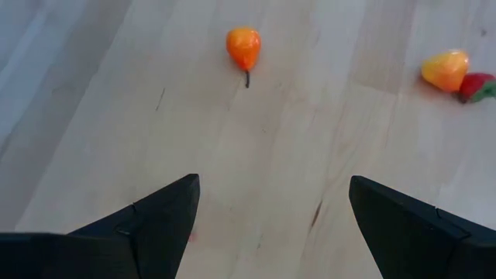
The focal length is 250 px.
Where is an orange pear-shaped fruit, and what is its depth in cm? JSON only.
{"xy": [244, 46], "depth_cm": 21.7}
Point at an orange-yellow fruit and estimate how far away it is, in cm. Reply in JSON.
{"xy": [446, 70], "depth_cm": 20.3}
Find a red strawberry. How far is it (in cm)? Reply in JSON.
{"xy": [477, 87], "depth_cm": 20.7}
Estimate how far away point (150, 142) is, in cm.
22.5
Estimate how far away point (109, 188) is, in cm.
21.7
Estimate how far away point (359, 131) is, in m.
0.219
